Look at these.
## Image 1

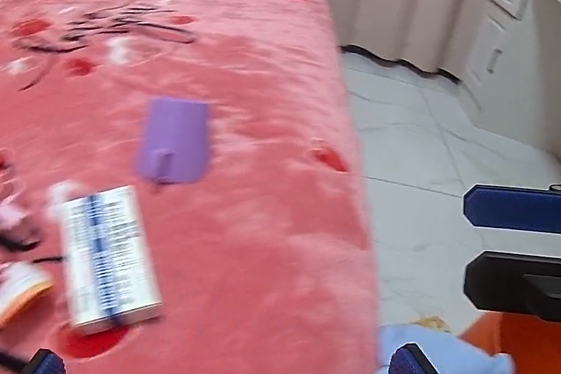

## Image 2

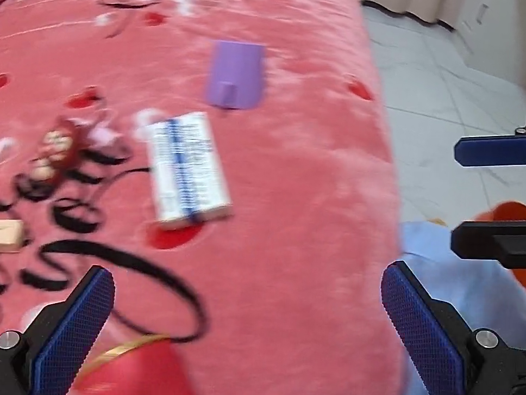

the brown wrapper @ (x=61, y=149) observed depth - 28.8 cm
